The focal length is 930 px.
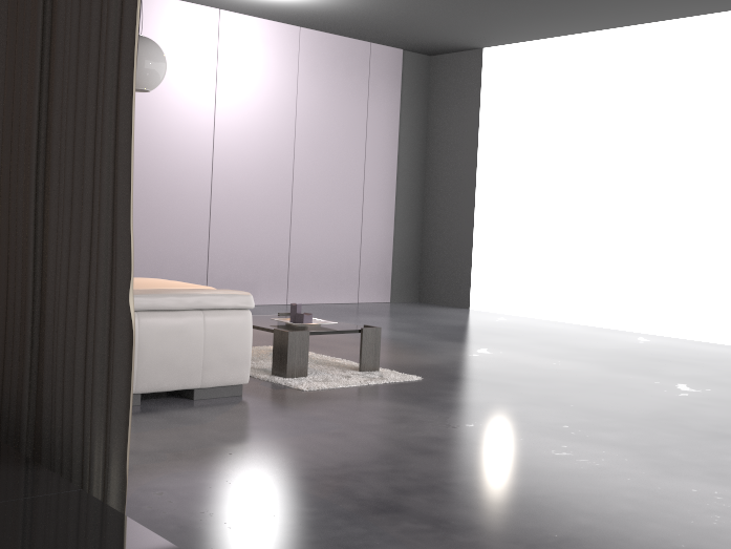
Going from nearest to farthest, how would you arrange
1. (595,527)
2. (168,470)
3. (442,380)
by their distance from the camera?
1. (595,527)
2. (168,470)
3. (442,380)

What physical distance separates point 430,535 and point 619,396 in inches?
113

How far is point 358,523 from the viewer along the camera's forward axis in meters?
2.85

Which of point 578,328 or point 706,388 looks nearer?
point 706,388

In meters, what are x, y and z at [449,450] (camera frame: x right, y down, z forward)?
(0.34, 0.72, 3.83)

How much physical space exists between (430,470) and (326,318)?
17.7ft

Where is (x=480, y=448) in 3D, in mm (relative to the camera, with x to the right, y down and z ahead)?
(481, 725, 3892)

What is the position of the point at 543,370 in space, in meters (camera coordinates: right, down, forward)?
(1.19, 0.64, 6.21)

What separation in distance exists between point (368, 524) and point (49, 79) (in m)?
1.61

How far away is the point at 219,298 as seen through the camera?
464 cm

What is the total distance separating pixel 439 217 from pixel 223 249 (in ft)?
9.34

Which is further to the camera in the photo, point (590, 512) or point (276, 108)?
point (276, 108)

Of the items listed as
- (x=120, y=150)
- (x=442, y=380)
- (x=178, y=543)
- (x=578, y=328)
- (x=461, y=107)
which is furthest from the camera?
(x=461, y=107)

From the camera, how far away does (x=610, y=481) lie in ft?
11.4

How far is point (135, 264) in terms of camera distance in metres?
8.92

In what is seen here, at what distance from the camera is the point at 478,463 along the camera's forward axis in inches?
144

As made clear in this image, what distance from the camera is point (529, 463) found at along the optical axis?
3.68 m

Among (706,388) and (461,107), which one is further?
(461,107)

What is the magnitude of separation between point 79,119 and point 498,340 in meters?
5.72

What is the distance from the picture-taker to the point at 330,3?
28.9ft

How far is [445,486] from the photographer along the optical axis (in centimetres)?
330

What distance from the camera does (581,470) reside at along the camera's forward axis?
3.61 metres

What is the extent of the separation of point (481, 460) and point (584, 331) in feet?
17.8
